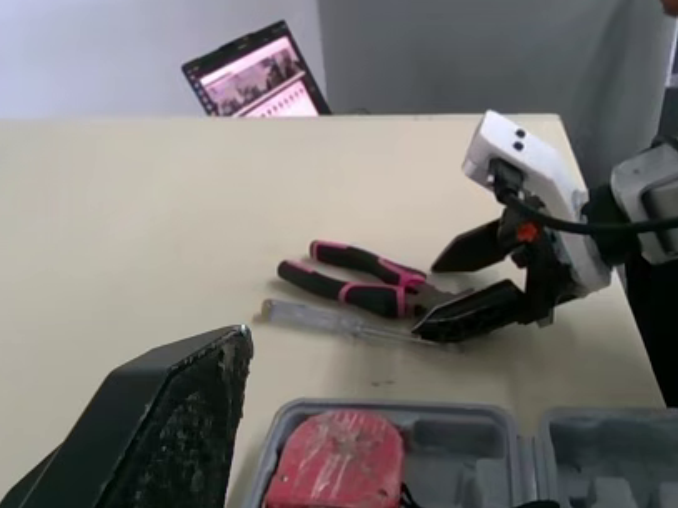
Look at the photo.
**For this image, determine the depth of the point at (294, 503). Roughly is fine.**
0.28 metres

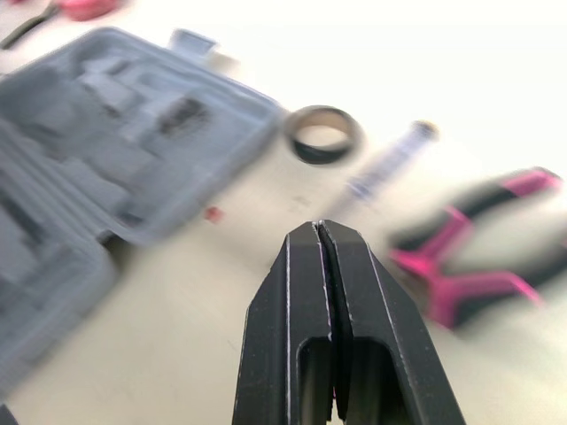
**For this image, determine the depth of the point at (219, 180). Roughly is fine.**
0.20 metres

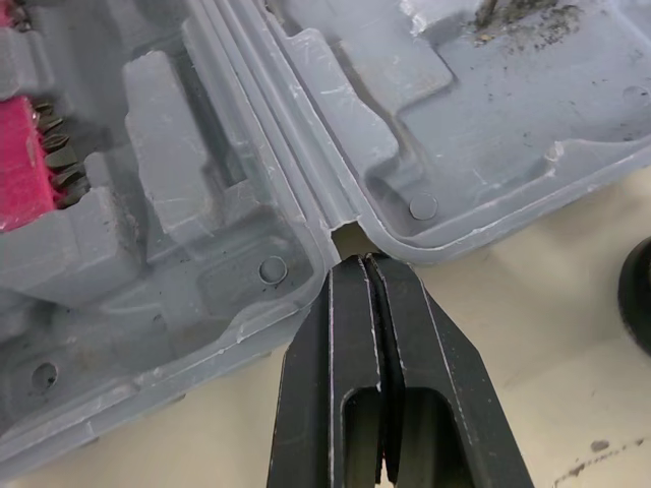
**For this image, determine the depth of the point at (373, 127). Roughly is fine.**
0.10 metres

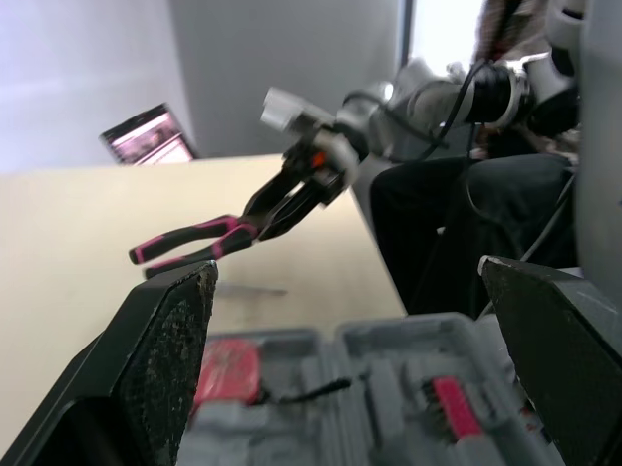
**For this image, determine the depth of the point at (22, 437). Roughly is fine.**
0.05 metres

